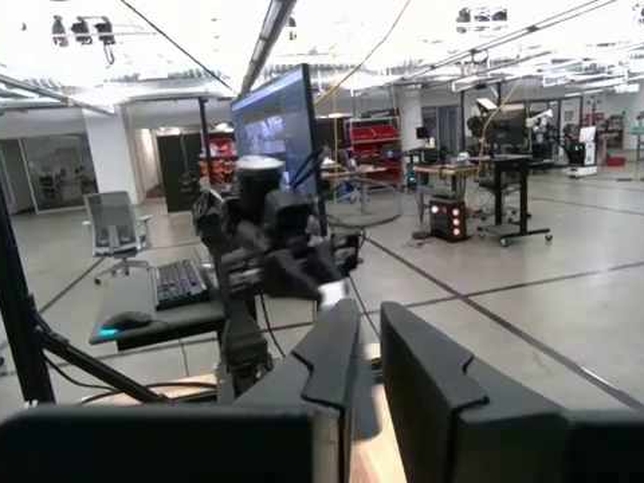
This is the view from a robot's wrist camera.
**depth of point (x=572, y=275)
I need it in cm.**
I'd estimate 417.3 centimetres.

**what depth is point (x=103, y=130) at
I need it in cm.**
594.0 centimetres, roughly.

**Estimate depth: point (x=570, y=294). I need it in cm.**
It's 374.5 centimetres away.

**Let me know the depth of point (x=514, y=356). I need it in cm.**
286.0 centimetres from the camera.

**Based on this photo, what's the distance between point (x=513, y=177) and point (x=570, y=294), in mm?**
2541 millimetres

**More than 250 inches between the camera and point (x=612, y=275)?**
no

